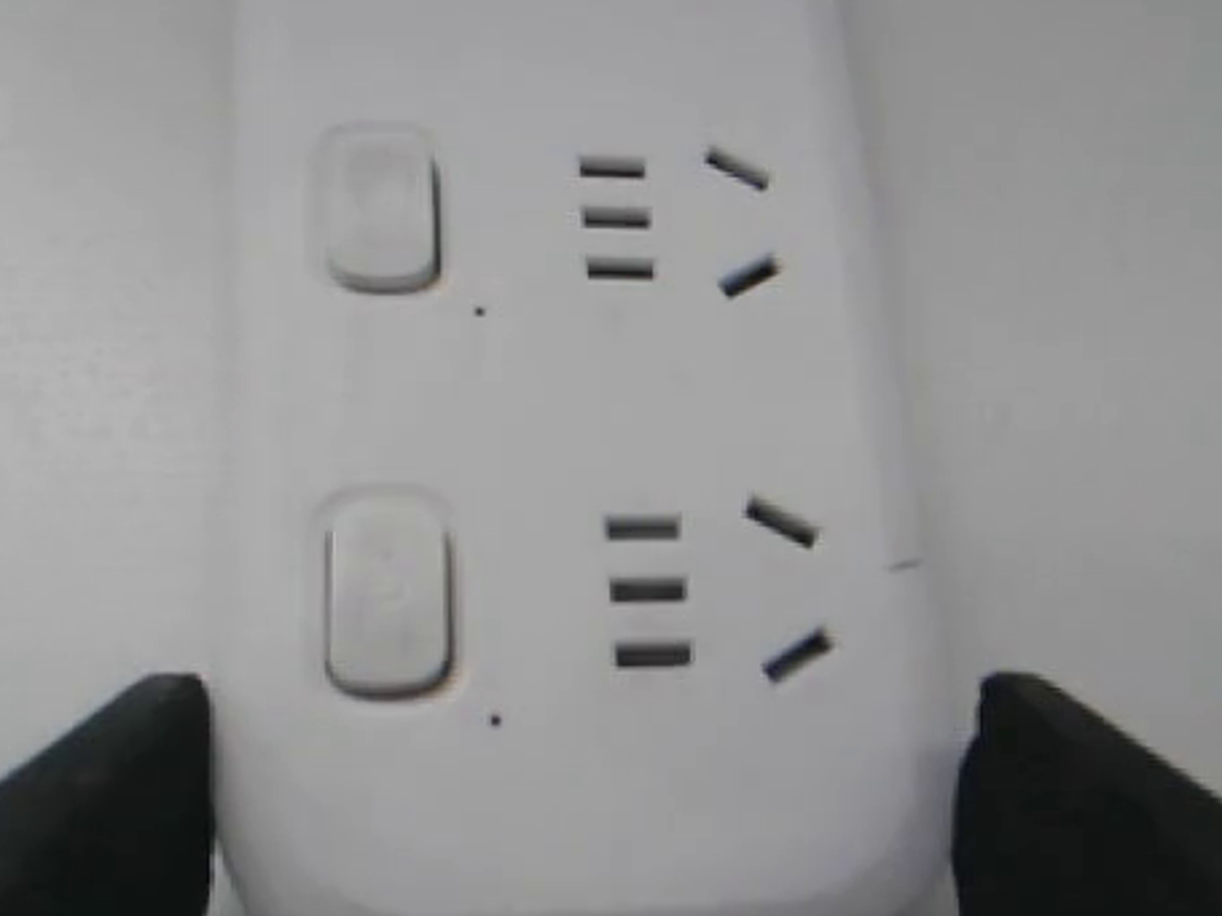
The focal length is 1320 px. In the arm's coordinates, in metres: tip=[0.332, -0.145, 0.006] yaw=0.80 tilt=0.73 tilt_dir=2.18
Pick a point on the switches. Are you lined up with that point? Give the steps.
Switches: pixel (390, 594)
Going straight down, the gripper lands at: (602, 824)
Offset right in the image ≈ -0.020 m
Offset up in the image ≈ 0.021 m
Image right, in the arm's axes = (cos(yaw), sin(yaw)) = (cos(0.80), sin(0.80)) = (0.697, 0.717)
Image up, in the arm's axes = (-sin(yaw), cos(yaw)) = (-0.717, 0.697)
Move = offset right × image right + offset up × image up = -0.020 × (0.697, 0.717) + 0.021 × (-0.717, 0.697) = (-0.029, 0.000) m
Goal = tip + move = (0.332, -0.145) + (-0.029, 0.000) = (0.303, -0.145) m
Distance to move = √((-0.029)² + 0.000²) = 0.029 m
Lined up (within 0.02 m)? 0.029 ≥ 0.02, so no
